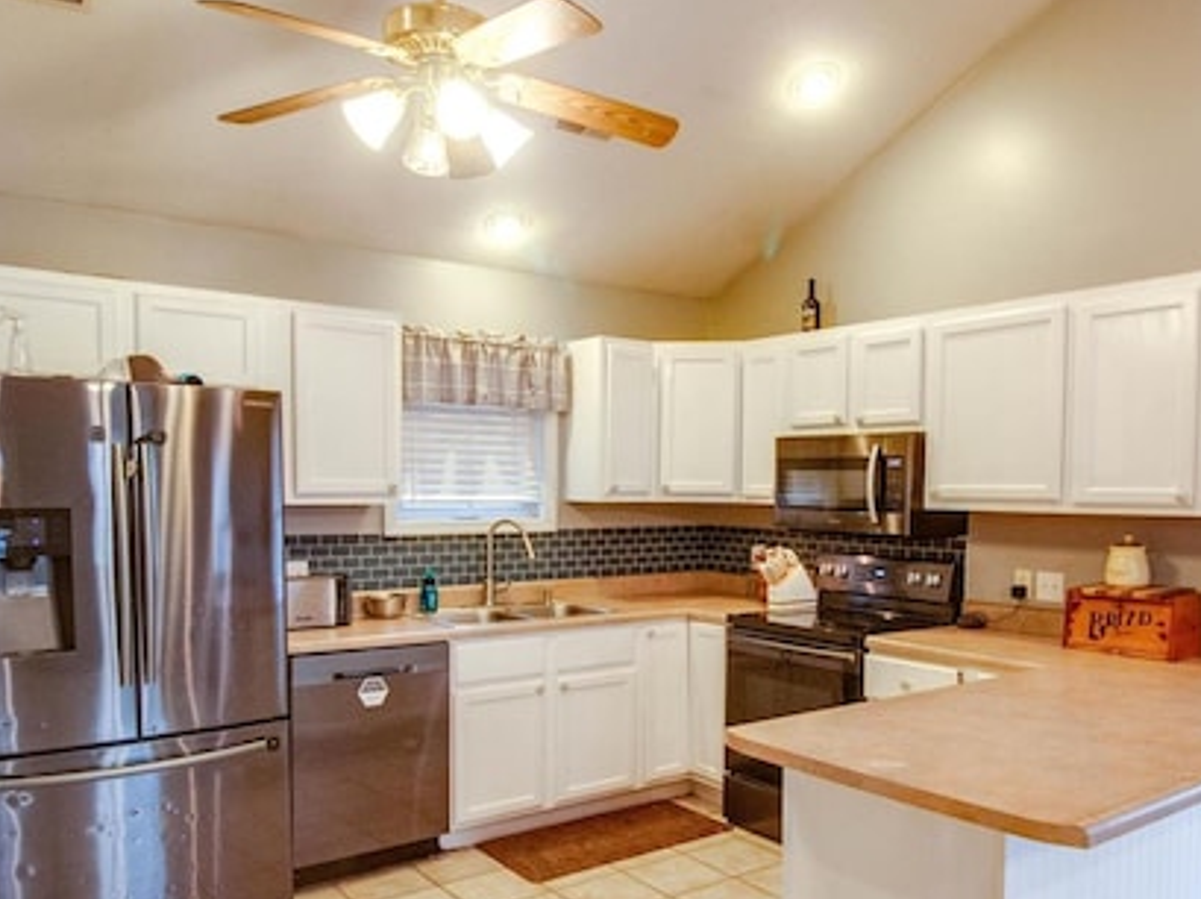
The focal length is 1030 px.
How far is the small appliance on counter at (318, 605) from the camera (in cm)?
394.3
